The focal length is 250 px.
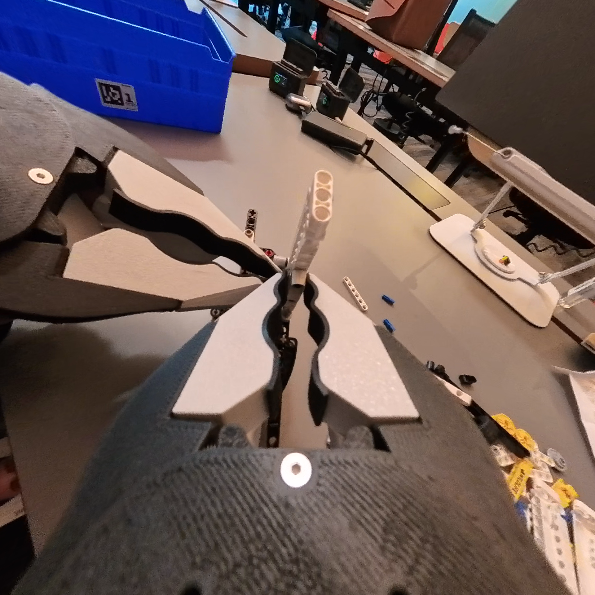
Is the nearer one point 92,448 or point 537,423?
point 92,448

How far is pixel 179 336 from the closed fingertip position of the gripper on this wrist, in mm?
118

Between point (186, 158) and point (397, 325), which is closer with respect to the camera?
point (397, 325)

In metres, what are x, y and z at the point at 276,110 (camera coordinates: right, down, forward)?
(-0.045, -0.399, 0.533)

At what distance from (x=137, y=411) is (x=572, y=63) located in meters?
0.508

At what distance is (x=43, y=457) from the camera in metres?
0.141

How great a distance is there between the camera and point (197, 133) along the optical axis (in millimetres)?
385

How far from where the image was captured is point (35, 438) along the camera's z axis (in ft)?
0.475

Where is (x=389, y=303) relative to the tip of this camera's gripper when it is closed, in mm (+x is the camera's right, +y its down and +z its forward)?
(111, 22, 149)

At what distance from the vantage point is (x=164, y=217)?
0.118 m

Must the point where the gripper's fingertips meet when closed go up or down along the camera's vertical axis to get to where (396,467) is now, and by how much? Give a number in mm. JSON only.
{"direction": "down", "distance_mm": 49}

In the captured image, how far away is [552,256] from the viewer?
2.333 meters

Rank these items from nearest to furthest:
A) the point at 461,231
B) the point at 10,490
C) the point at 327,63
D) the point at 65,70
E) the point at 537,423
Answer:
1. the point at 10,490
2. the point at 537,423
3. the point at 65,70
4. the point at 461,231
5. the point at 327,63

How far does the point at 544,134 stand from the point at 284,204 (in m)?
0.323

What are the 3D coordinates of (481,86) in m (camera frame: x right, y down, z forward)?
(0.243, -0.278, 0.330)

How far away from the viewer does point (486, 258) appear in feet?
1.385

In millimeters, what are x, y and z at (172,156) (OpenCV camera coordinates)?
(-168, -189, 334)

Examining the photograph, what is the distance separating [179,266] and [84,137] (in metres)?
0.064

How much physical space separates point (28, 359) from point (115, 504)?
184 mm

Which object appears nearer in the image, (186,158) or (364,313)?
(364,313)

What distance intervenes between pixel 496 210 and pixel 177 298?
137.21 inches

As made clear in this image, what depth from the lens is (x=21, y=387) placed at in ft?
0.510

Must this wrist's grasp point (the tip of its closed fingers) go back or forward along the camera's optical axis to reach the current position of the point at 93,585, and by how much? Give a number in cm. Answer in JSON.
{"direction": "back", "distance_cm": 11.6}

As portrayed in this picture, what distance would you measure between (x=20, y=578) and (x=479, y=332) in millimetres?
428

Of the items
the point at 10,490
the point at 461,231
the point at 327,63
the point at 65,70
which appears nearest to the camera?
the point at 10,490

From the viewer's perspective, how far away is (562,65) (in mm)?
287

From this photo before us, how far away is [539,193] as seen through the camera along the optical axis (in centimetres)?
30.1
